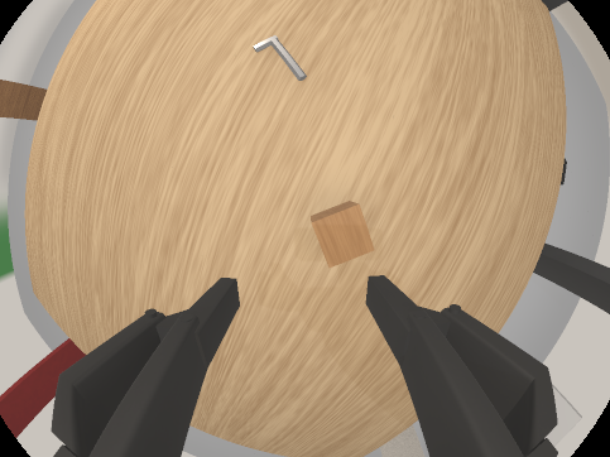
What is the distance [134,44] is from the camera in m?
0.15

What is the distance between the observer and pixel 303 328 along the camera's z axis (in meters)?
0.22

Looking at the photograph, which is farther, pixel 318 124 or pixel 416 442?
pixel 416 442

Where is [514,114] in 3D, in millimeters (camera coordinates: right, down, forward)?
(279, -152, 167)

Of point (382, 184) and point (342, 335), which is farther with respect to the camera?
point (342, 335)

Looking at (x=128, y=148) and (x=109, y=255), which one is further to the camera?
(x=109, y=255)

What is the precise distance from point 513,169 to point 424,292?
0.20 meters

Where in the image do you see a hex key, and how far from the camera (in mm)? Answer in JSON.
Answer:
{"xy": [283, 54], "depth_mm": 160}

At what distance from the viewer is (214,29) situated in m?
0.16

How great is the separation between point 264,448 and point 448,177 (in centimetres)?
57.5

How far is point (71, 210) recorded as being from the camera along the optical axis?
7.78 inches

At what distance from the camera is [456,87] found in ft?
0.55

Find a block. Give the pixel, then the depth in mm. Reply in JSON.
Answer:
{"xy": [342, 232], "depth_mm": 161}

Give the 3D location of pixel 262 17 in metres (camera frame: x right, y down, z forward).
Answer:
(-0.045, -0.229, 0.156)

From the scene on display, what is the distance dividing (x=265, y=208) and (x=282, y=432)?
0.39 metres

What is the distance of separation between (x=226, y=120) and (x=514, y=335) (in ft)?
8.88

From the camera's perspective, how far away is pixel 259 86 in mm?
174

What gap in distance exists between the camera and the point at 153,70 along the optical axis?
165 millimetres

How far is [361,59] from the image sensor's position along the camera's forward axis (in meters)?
0.17
